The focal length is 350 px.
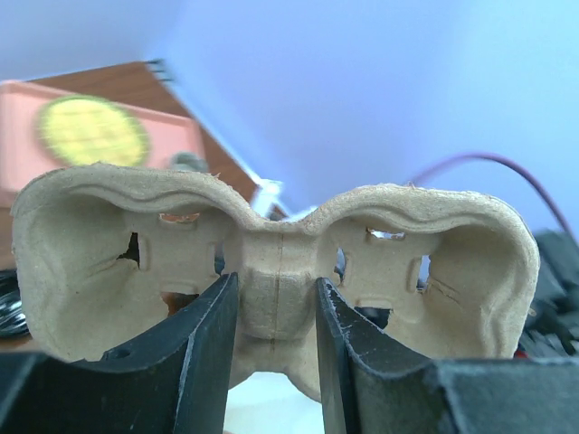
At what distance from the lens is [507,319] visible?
145 millimetres

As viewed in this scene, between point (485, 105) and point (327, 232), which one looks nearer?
point (327, 232)

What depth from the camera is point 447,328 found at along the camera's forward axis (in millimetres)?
166

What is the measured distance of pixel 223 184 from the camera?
0.442 ft

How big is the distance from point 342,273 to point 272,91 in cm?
72.8

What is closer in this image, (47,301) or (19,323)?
(47,301)

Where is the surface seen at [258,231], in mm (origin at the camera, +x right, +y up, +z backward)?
(-14, -4, -137)

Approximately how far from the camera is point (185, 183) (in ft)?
0.434

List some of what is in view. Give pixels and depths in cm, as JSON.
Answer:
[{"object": "tan pulp cup carrier", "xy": [91, 262], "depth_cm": 15.8}]

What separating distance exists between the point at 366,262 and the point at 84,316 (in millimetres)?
131

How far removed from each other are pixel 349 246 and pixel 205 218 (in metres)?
0.067

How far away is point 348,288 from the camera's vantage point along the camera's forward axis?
0.557 ft

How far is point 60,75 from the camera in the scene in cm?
69.3

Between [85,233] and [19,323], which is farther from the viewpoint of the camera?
[19,323]

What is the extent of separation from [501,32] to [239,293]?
0.649 m

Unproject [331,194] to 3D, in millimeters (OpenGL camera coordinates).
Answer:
(90, 62, -879)

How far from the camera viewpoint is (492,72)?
600 mm

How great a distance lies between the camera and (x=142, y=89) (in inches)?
31.67
